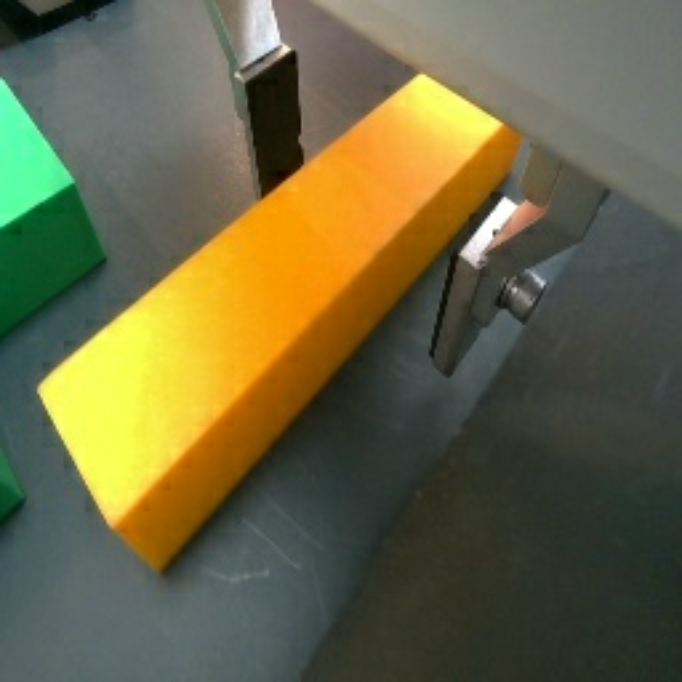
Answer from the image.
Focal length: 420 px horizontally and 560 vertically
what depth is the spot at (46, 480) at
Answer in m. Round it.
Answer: 0.13 m
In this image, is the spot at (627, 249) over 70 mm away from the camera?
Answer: Yes
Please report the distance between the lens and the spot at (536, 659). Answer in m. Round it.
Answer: 0.08 m
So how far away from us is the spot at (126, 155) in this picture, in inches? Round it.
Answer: 8 in
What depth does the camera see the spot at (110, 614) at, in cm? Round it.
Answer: 12 cm
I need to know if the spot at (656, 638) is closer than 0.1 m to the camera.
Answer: Yes
